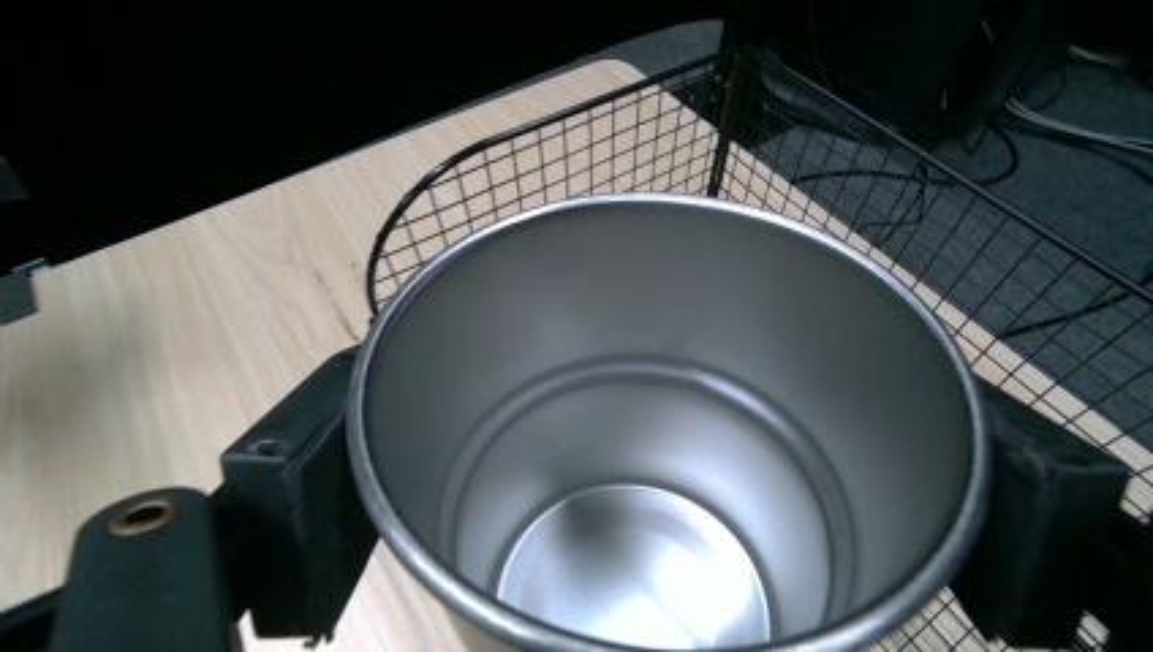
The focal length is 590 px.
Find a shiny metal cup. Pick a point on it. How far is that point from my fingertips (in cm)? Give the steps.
Where the fingertips would meet: at (621, 371), depth ≈ 11.2 cm
Shiny metal cup: at (667, 425), depth ≈ 11.1 cm
Forward = object depth − fingertip depth = 11.1 − 11.2 = -0.1 cm
Right of the fingertips ≈ 0.9 cm
Down from the fingertips ≈ 1.0 cm
Total distance = √(forward² + right² + down²) = √((-0.1)² + 0.9² + 1.0²) = 1.3 cm
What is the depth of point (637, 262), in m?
0.10
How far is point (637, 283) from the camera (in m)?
0.10
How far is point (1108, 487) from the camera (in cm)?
5.9
